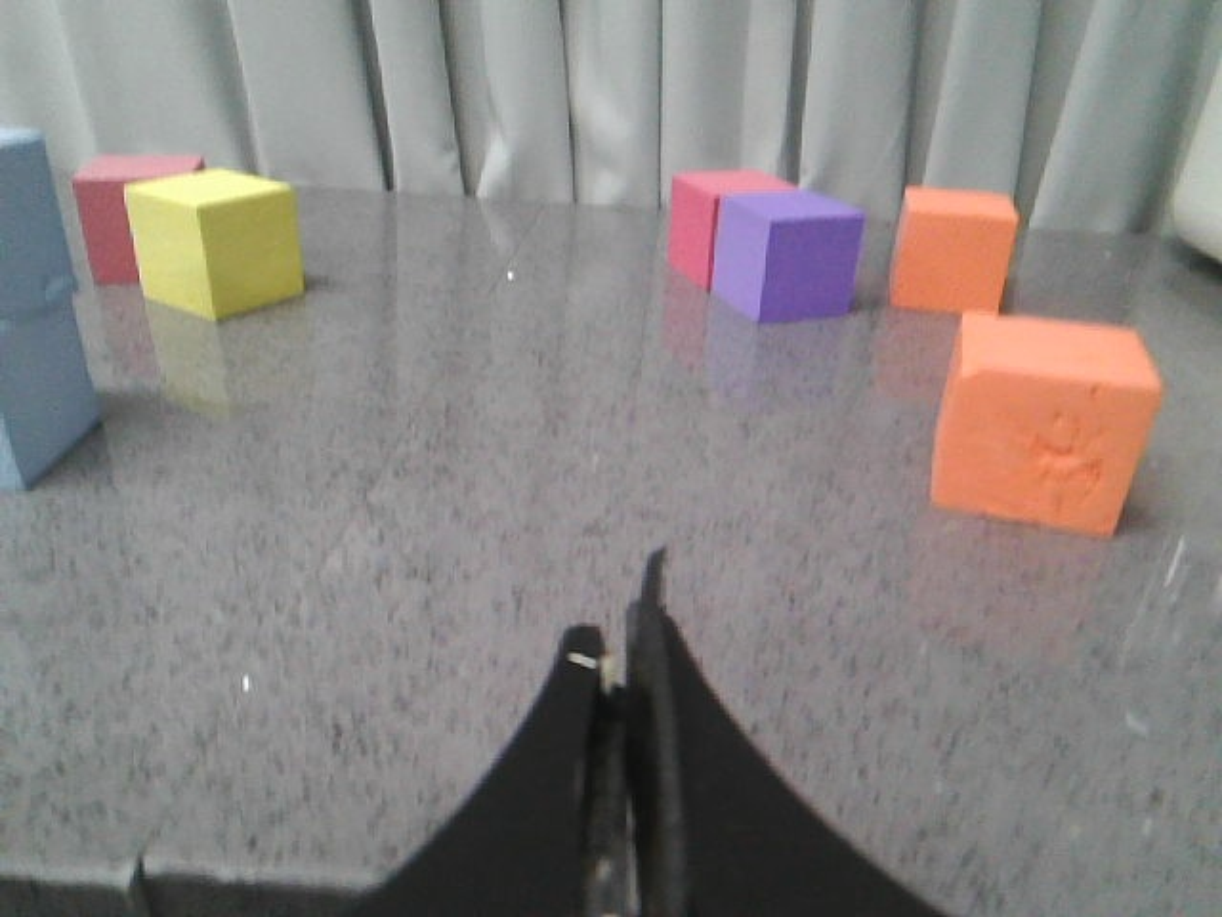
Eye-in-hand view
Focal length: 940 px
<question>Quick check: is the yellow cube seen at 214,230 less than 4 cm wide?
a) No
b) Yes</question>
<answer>a) No</answer>
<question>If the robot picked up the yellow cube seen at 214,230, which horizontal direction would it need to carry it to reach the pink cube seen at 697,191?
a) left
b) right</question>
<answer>b) right</answer>
